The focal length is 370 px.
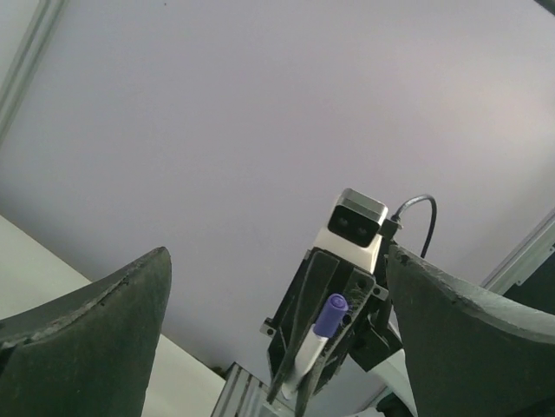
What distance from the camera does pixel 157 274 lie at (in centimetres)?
13.1

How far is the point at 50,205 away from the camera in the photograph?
838 mm

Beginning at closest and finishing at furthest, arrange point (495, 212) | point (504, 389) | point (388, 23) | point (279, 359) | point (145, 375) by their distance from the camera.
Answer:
point (504, 389) < point (145, 375) < point (279, 359) < point (388, 23) < point (495, 212)

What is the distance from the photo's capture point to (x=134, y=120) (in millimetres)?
772

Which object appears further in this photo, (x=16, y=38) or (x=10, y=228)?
(x=10, y=228)

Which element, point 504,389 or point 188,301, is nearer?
point 504,389

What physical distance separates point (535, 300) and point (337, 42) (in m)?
0.710

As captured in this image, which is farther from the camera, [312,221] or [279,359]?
[312,221]

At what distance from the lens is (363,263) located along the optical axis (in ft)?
1.078

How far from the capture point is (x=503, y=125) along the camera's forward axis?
26.68 inches

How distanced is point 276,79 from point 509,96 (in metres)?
0.429

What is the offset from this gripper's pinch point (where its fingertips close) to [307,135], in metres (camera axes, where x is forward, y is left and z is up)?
(0.581, -0.058, 0.162)

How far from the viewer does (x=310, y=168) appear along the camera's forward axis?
74.3 centimetres

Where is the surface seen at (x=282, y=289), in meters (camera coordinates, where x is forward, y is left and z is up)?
(0.805, -0.010, -0.175)

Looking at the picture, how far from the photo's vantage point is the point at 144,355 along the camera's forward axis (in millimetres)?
119

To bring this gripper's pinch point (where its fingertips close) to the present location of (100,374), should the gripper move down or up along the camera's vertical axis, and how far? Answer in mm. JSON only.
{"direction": "down", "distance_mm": 22}

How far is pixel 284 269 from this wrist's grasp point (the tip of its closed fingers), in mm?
655

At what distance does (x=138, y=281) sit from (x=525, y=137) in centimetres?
76.9

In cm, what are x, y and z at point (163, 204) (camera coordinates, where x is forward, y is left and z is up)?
(80.1, 24.4, 0.8)

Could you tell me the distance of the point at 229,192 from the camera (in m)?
0.776

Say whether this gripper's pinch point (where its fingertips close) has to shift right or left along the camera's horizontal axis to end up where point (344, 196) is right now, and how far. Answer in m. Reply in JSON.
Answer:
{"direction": "right", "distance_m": 0.056}

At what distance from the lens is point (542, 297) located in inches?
32.21

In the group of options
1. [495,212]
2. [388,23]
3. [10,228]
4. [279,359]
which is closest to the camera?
[279,359]

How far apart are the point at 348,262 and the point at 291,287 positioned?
56 millimetres

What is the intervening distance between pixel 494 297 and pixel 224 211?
71.3 centimetres

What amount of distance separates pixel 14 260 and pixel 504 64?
98.4 cm

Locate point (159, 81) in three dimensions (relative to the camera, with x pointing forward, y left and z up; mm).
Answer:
(749, 237, 255)
